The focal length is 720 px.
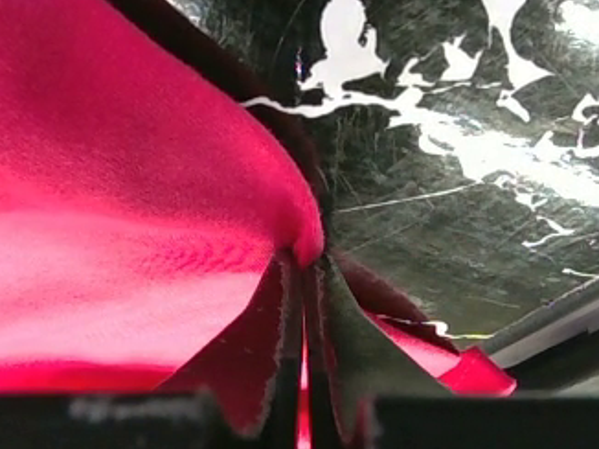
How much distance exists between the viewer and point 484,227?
0.144 meters

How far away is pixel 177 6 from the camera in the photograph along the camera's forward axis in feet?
0.318

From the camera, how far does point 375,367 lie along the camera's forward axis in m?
0.089

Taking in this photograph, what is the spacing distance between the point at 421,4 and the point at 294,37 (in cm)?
1.8

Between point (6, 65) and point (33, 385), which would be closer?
point (6, 65)

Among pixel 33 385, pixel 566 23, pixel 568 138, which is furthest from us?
pixel 33 385

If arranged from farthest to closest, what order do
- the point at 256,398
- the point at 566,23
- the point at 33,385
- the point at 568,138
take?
the point at 33,385
the point at 568,138
the point at 566,23
the point at 256,398

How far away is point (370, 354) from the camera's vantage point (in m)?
0.094

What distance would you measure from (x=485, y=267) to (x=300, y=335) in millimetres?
66

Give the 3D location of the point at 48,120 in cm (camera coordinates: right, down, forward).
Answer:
(-3.6, -1.5, 10.2)

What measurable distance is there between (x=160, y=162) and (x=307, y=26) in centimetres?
3.2

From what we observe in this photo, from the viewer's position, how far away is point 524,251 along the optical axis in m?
0.152

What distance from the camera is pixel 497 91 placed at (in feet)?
0.365

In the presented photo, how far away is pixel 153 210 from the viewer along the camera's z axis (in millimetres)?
118

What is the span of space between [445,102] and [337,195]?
3.0 centimetres

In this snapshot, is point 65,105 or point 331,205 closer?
point 65,105

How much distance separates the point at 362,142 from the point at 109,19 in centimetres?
4.6

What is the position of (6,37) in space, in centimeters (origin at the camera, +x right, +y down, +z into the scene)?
(-3.8, -2.4, 9.2)

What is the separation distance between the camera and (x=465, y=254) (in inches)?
6.00

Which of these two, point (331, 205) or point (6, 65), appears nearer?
point (6, 65)

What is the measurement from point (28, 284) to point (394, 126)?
82 mm

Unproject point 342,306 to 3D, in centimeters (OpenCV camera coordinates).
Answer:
(0.7, 1.3, 11.4)

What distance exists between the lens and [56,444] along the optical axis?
0.034m
